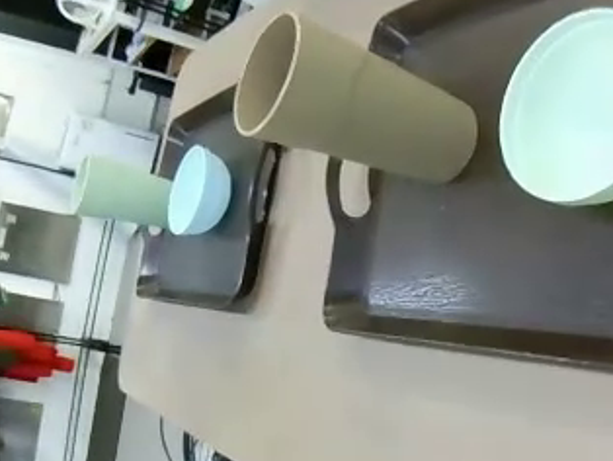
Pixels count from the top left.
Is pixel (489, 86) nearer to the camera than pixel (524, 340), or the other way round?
pixel (524, 340)
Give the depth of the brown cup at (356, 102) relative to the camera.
approx. 0.449 metres
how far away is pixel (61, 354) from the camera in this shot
approx. 4.314 metres
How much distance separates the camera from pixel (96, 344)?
approx. 4.410 metres
